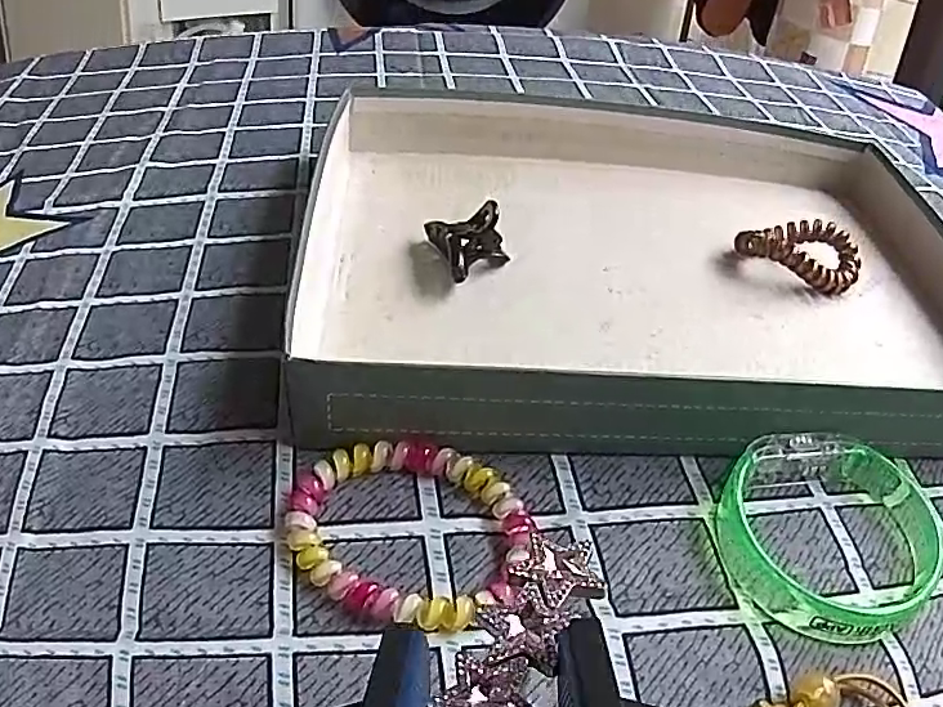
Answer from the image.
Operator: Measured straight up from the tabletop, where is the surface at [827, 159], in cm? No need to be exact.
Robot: 2
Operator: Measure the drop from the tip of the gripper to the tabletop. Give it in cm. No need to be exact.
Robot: 7
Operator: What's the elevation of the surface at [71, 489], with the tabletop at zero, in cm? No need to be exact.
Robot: 0
